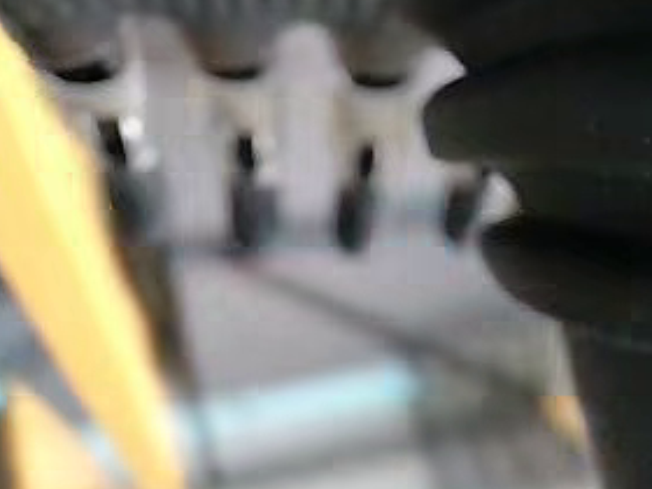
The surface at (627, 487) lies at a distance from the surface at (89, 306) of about 52cm.
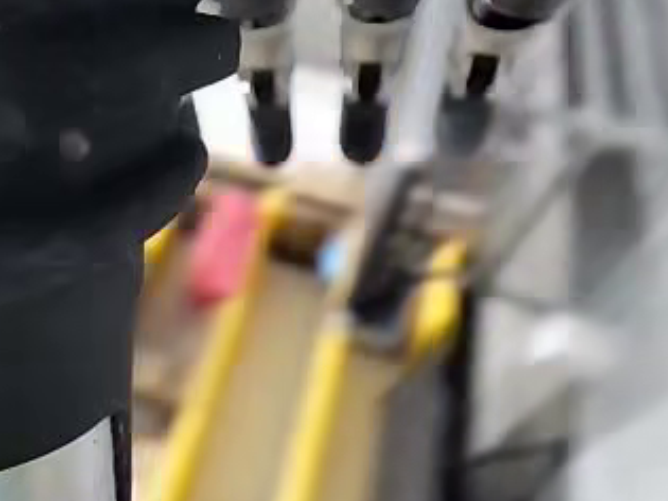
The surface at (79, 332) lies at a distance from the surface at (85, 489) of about 2cm.
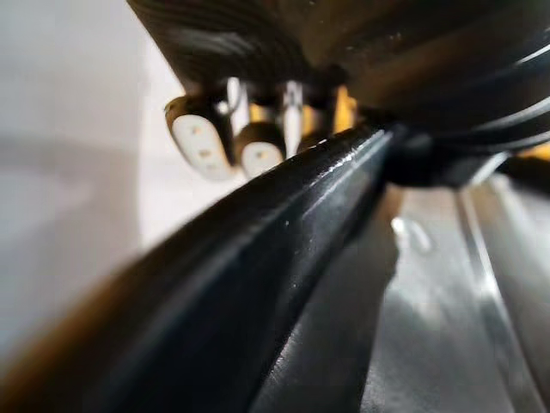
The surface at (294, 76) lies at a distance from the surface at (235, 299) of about 6cm.
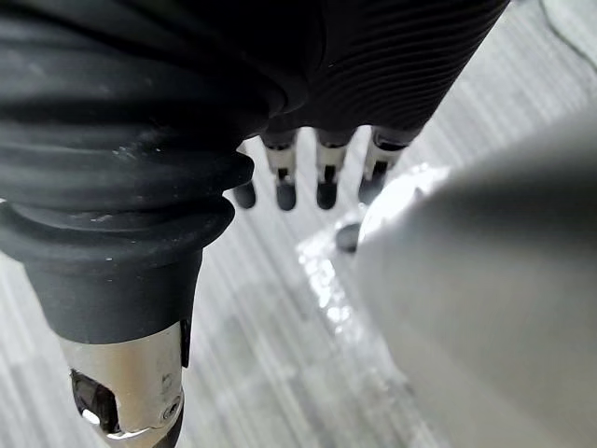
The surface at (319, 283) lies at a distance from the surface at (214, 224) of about 53cm.
